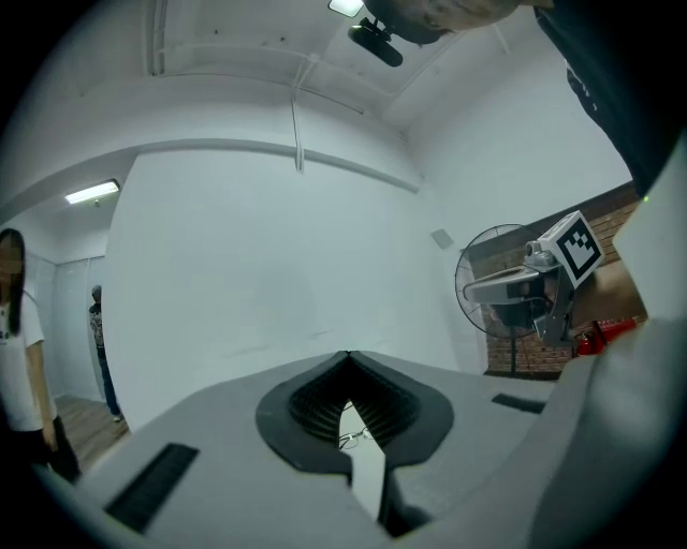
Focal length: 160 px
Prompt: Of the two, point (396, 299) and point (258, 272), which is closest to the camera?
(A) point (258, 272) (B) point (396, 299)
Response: A

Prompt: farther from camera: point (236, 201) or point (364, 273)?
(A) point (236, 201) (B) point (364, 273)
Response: B

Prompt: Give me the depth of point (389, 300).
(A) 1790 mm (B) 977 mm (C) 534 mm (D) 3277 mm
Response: B

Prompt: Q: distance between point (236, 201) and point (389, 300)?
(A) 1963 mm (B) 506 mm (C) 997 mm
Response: C

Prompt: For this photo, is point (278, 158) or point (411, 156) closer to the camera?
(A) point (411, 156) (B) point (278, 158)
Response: B

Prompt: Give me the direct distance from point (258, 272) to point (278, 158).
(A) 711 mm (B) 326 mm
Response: A

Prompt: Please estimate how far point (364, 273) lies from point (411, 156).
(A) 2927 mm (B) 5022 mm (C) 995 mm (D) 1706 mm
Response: D

